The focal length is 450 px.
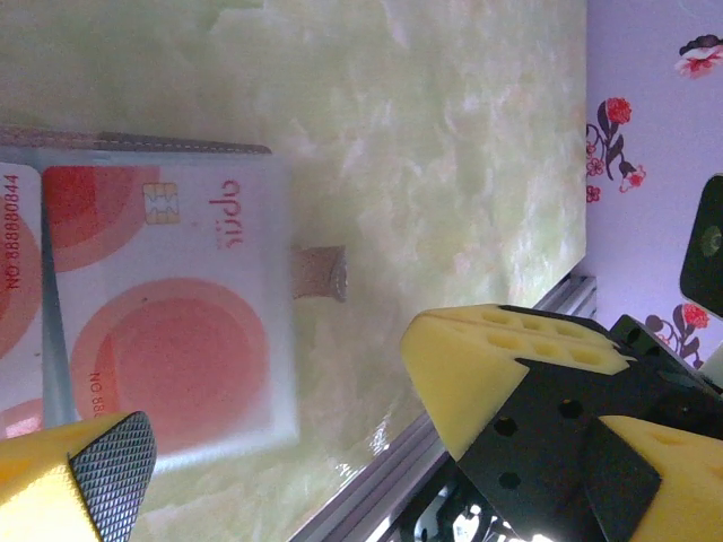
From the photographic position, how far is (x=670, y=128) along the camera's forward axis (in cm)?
45.5

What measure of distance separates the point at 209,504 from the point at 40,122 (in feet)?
0.455

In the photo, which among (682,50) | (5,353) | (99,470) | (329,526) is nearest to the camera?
(99,470)

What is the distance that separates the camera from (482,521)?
31.6cm

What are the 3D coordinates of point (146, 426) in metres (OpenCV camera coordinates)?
(-0.045, 0.032, 0.091)

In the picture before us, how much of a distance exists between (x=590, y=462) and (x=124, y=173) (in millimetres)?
136

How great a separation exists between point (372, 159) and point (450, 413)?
0.431ft

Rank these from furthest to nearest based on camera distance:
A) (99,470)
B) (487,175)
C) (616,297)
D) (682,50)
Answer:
(616,297) > (682,50) > (487,175) > (99,470)

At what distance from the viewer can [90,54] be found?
0.123 m

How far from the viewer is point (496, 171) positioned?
318 millimetres

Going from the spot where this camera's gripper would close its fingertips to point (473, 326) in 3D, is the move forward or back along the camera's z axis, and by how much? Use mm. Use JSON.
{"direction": "forward", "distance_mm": 42}

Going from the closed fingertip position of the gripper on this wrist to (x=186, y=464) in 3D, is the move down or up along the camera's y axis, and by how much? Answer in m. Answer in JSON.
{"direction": "down", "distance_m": 0.039}

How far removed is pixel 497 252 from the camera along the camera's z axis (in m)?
0.331

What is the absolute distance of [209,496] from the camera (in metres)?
0.165

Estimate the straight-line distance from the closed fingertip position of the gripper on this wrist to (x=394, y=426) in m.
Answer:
0.168

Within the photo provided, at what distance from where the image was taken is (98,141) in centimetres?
12.3

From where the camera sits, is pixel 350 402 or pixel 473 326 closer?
pixel 473 326

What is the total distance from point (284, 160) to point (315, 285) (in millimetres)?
53

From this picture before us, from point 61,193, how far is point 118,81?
0.040m

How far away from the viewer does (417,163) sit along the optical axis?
0.801 ft

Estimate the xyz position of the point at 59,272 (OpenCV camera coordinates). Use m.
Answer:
(-0.078, 0.001, 0.114)

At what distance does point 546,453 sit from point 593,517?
25 mm

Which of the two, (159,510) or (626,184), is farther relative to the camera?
(626,184)

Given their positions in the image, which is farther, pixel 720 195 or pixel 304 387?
pixel 304 387

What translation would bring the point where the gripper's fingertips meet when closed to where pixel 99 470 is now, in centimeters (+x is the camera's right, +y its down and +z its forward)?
(-4.6, 0.5, -1.9)

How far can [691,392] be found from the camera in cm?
11.6

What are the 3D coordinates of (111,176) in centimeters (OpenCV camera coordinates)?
(-6.9, -2.6, 12.1)
